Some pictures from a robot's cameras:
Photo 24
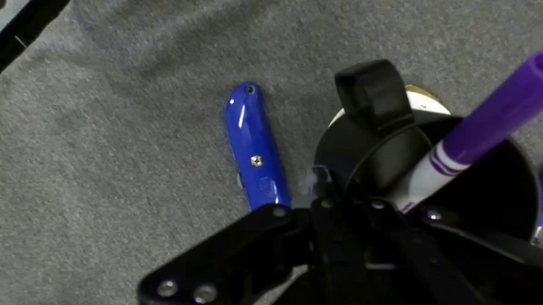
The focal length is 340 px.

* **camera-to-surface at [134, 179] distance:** 0.282 m
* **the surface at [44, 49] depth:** 0.265 m
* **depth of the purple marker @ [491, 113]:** 0.105 m
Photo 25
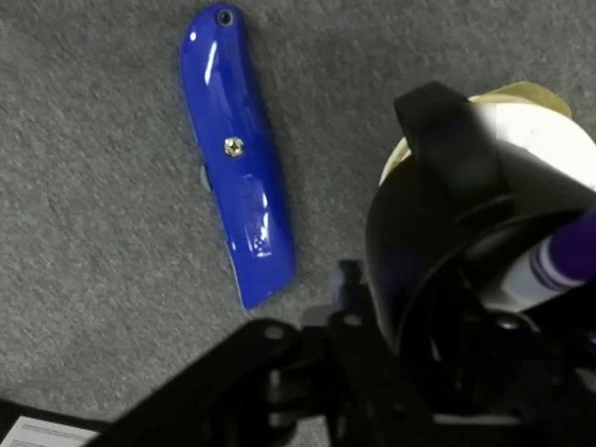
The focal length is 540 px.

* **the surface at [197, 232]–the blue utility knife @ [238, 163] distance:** 0.048 m
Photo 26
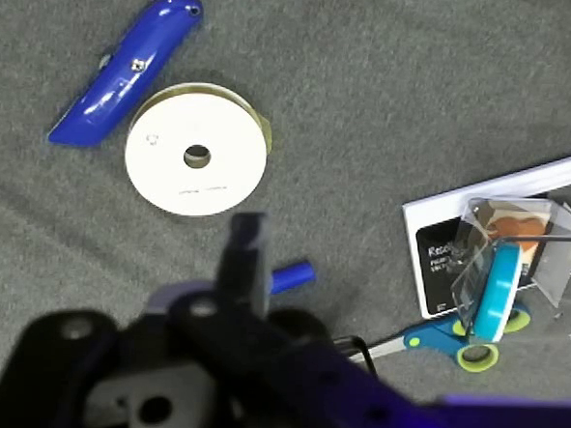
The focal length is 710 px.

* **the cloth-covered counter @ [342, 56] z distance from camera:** 0.518 m
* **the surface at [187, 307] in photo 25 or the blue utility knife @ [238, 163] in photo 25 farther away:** the surface at [187, 307] in photo 25
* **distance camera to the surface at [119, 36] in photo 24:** 0.262 m
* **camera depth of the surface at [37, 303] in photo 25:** 0.293 m
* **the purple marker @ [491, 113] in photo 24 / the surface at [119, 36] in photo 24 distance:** 0.255 m
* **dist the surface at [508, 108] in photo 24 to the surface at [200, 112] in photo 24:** 0.214 m
